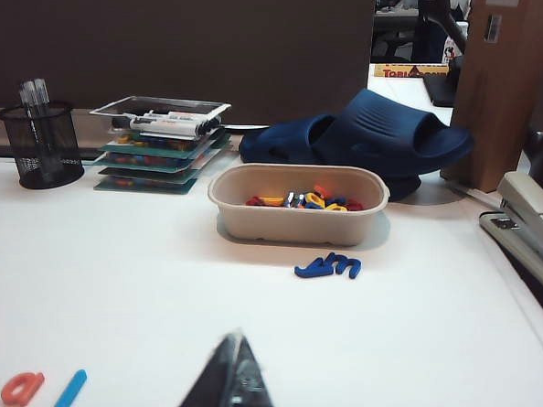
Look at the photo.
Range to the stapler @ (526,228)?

16.0 in

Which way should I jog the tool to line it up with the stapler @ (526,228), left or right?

right

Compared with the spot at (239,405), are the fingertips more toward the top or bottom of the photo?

top

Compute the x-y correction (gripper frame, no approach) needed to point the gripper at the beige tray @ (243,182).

left 1.4 in, down 7.0 in

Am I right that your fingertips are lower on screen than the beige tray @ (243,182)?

yes

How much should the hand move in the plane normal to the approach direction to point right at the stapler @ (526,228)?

right 9.8 in, down 6.5 in

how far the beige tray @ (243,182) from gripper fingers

16.2 in

